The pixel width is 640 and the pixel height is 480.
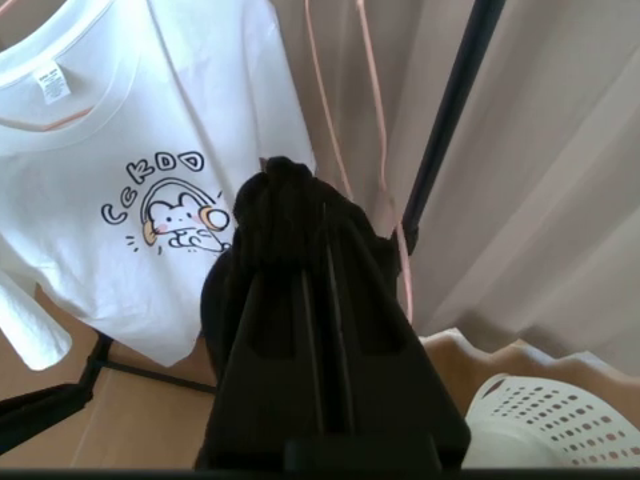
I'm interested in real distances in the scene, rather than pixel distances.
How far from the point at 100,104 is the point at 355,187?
517 millimetres

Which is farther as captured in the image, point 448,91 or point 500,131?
point 500,131

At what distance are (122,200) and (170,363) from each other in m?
0.555

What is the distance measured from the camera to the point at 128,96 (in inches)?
18.56

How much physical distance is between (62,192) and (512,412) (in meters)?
1.135

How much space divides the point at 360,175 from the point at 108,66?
49.7cm

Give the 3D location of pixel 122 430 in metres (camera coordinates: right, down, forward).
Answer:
(-0.557, 0.536, 1.177)

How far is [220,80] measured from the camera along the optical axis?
0.529 metres

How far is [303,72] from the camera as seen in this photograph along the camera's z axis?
67.4 cm

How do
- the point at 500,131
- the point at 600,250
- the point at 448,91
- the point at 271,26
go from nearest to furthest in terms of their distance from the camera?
the point at 448,91 < the point at 271,26 < the point at 500,131 < the point at 600,250

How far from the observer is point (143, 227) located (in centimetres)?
63.7

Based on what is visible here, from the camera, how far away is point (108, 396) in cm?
122.3

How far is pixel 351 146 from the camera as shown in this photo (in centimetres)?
79.3

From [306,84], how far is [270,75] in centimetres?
14.8

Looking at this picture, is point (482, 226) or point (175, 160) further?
point (482, 226)

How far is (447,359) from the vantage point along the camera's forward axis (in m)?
1.343

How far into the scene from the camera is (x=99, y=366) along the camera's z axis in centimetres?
125.3

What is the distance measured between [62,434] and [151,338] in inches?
23.11

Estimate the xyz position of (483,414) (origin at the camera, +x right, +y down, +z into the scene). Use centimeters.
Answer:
(38.6, 41.4, 107.5)

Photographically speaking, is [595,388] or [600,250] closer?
[600,250]

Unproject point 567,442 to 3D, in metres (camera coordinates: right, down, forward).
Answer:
(0.598, 0.491, 1.114)

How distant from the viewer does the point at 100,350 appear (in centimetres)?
127.2

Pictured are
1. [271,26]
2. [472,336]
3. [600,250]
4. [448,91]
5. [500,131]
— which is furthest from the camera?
[472,336]
